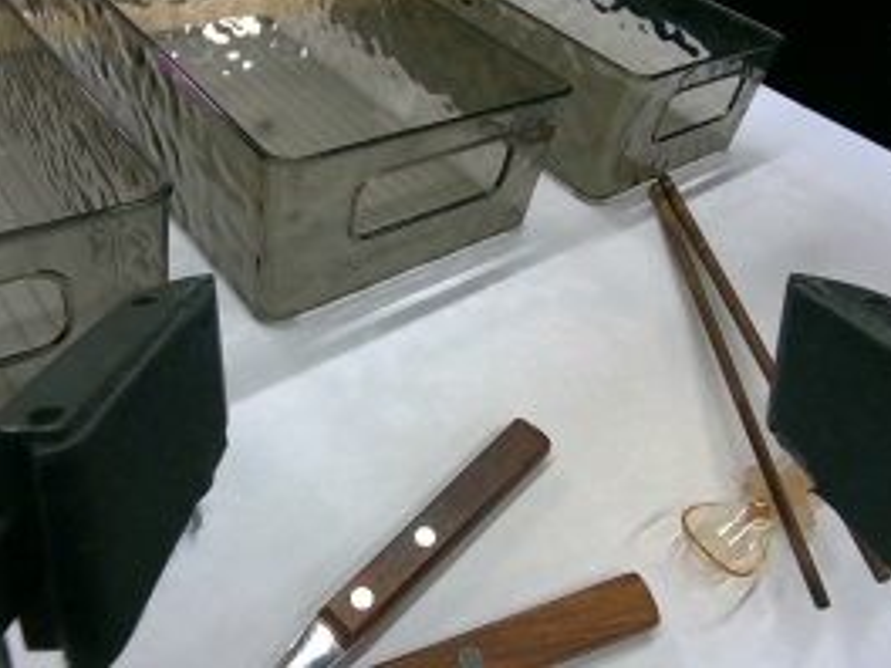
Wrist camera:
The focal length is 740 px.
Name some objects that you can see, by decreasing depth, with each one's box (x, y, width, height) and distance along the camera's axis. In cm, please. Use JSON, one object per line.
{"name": "brown wooden chopstick", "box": [651, 179, 179, 428], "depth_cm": 38.4}
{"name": "brown wooden chopstick", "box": [658, 175, 233, 409], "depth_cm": 37.7}
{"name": "clear amber plastic object", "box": [682, 499, 94, 78], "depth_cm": 24.8}
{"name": "wooden handled knife", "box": [280, 418, 270, 250], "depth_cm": 20.1}

